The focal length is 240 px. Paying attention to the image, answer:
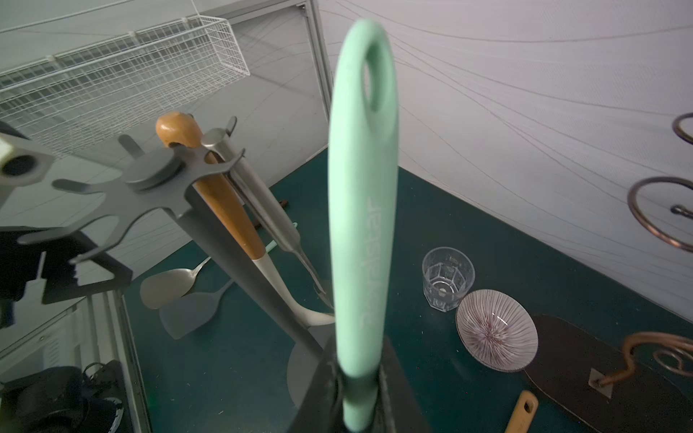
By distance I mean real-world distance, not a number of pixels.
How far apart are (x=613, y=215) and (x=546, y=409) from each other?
12.65 inches

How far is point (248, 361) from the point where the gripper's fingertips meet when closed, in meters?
0.453

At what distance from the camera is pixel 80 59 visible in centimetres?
41.4

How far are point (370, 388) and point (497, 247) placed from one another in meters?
0.559

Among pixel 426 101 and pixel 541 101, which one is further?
pixel 426 101

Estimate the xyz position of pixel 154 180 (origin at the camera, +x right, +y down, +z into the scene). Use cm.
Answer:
(-10.4, -1.5, 12.5)

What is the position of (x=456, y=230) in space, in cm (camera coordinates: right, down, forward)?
(23.8, 4.3, 57.5)

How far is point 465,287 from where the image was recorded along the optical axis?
40.5cm

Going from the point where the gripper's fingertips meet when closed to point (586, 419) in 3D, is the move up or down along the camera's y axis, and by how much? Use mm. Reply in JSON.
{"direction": "down", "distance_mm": 214}

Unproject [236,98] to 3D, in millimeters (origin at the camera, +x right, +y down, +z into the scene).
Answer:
(-300, -266, 613)

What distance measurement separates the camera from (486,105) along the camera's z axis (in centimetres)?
47.4

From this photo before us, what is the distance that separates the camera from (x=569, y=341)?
1.279 ft

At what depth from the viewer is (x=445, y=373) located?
398mm

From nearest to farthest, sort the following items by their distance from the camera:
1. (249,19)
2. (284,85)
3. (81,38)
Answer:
(81,38) < (249,19) < (284,85)

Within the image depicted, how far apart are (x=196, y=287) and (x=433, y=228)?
1.879 feet

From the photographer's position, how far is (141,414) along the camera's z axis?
0.414m

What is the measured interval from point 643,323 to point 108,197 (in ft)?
2.305

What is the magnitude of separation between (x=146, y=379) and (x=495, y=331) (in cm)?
62.9

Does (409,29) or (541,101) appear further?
(409,29)

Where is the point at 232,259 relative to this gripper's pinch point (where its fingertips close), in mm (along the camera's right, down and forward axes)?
(-92, -17, 87)

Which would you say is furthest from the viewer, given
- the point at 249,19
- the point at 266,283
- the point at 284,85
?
the point at 284,85

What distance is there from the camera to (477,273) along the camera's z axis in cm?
50.2

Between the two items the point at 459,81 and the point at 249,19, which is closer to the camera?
the point at 459,81

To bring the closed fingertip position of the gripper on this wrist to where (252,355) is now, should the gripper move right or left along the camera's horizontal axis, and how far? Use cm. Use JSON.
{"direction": "left", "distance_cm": 19.3}

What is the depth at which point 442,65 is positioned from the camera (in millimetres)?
482

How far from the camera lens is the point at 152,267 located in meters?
0.625

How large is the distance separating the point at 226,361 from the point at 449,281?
0.435 m
